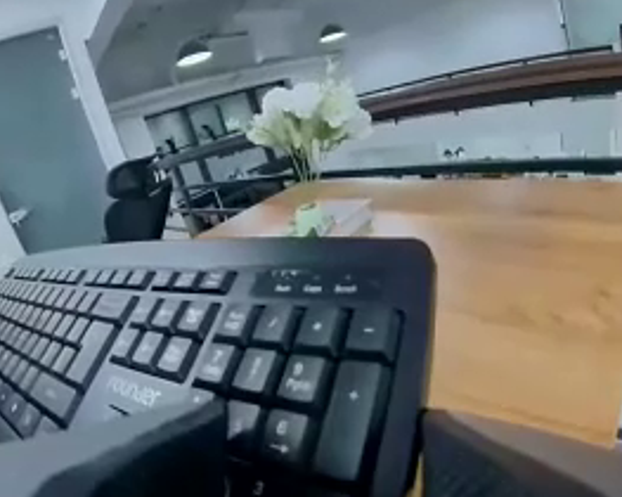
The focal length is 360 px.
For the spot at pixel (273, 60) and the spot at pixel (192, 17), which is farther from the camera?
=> spot at pixel (273, 60)
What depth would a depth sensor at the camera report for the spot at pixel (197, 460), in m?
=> 0.08
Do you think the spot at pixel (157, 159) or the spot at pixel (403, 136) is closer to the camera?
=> spot at pixel (157, 159)
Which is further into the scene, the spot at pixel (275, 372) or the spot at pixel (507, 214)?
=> spot at pixel (507, 214)
